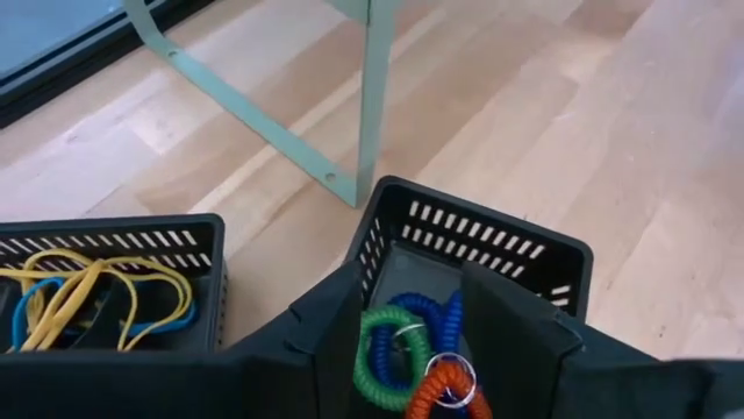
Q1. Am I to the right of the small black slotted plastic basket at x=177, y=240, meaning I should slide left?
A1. Yes

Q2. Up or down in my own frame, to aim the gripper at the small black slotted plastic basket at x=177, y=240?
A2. Down

